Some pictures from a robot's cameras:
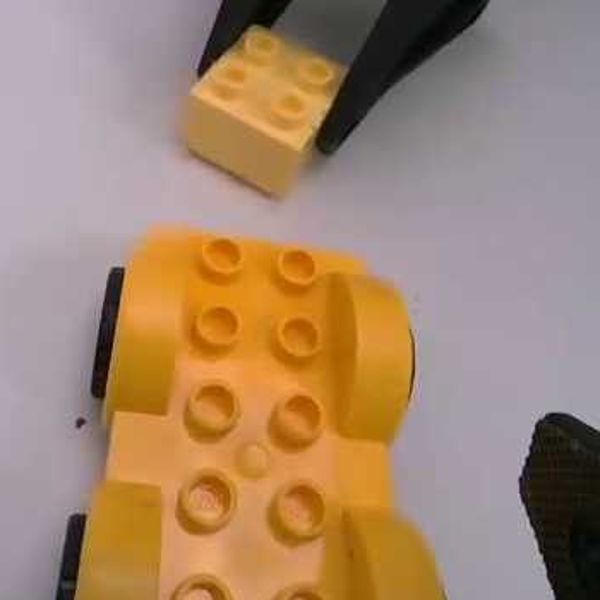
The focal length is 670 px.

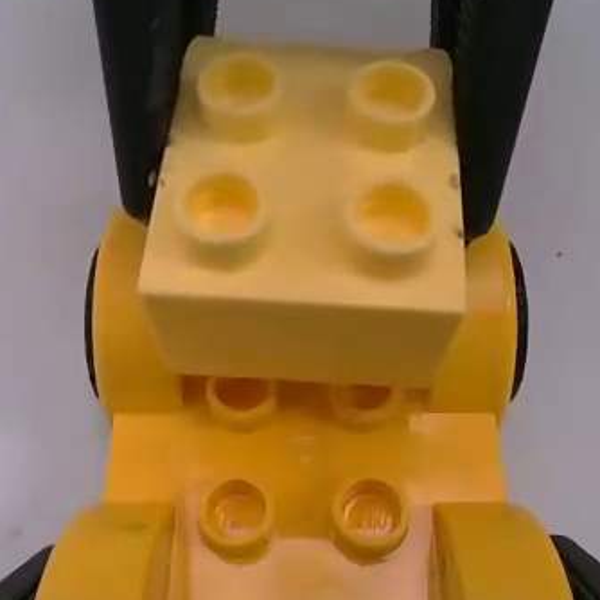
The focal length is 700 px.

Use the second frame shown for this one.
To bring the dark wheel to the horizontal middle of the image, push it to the left.
